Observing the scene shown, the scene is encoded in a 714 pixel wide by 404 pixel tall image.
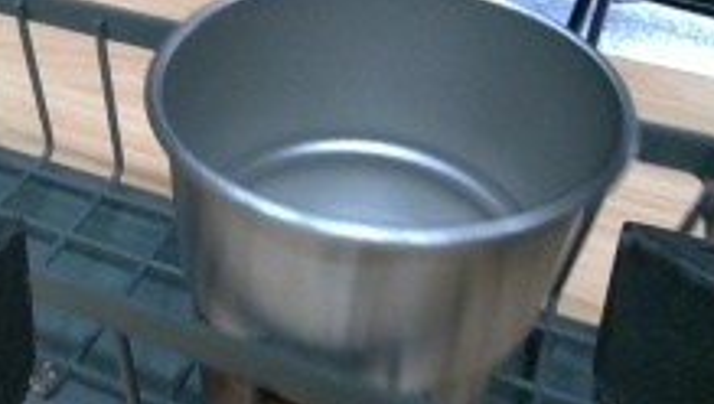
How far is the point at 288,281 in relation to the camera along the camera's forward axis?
10.3 centimetres

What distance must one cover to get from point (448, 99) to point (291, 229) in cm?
8.1

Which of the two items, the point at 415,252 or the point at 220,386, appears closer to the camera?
the point at 415,252

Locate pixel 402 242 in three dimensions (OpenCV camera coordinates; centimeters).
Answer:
(0.5, 0.5, 9.3)

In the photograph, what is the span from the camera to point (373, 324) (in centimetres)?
10.6

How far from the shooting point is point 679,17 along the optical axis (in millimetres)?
1761

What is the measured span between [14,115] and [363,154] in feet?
0.706

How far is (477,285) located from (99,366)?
13.1cm

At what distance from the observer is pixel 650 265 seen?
8.6 centimetres

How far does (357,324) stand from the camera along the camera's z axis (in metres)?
0.106

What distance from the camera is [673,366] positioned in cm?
8.3

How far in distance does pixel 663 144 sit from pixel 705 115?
0.723ft

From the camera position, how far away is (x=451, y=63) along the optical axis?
161 millimetres

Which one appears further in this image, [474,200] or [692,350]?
[474,200]

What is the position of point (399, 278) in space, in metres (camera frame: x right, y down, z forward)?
(0.005, 0.010, 0.098)

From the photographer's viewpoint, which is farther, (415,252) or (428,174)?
(428,174)

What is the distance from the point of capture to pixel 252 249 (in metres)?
0.101

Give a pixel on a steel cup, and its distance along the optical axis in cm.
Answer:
[392, 193], 16.6 cm
